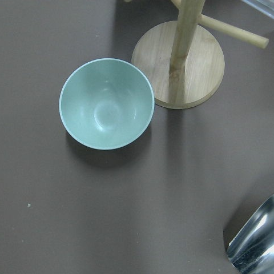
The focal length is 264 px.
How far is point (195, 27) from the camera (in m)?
0.313
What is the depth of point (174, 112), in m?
0.420
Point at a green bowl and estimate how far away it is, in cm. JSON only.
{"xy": [106, 103], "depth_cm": 41.8}
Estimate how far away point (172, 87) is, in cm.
41.8
